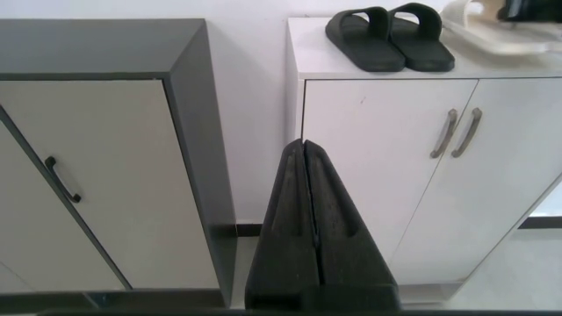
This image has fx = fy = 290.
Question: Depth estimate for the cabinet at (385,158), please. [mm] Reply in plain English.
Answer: The cabinet at (385,158) sits 433 millimeters from the camera.

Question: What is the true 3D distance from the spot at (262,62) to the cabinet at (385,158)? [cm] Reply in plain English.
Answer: Going straight from the spot at (262,62) to the cabinet at (385,158) covers 31.5 centimeters.

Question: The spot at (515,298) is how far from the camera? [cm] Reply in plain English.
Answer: The spot at (515,298) has a depth from the camera of 82.7 centimeters.

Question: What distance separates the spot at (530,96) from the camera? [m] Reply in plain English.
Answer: From the viewpoint of this photo, the spot at (530,96) is 0.371 meters away.

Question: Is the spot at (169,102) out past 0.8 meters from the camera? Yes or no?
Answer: No

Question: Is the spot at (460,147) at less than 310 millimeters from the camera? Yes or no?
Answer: No

